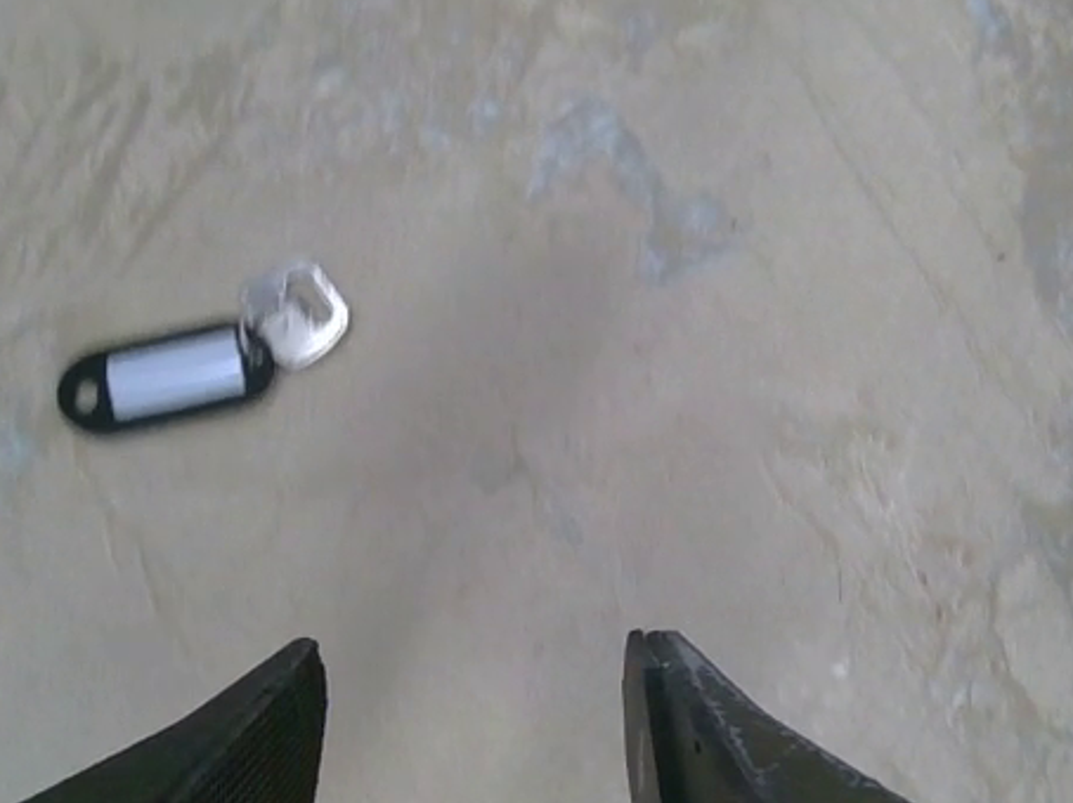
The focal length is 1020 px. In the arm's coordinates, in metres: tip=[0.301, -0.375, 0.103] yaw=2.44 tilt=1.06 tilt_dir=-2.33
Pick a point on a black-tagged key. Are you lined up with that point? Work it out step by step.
Black-tagged key: at (178, 376)
Spot straight below the gripper: (466, 666)
Error right in the image ≈ -0.066 m
Error up in the image ≈ 0.063 m
Image right, in the arm's axes = (cos(yaw), sin(yaw)) = (cos(2.44), sin(2.44)) = (-0.764, 0.645)
Image up, in the arm's axes = (-sin(yaw), cos(yaw)) = (-0.645, -0.764)
Move = error right · image right + error up · image up = -0.066 · (-0.764, 0.645) + 0.063 · (-0.645, -0.764) = (0.010, -0.091) m
New position = tip + move = (0.301, -0.375) + (0.010, -0.091) = (0.311, -0.466) m
Length of the move = √(0.010² + (-0.091)²) = 0.092 m
Lined up (within 0.02 m)? 0.092 ≥ 0.02, so no
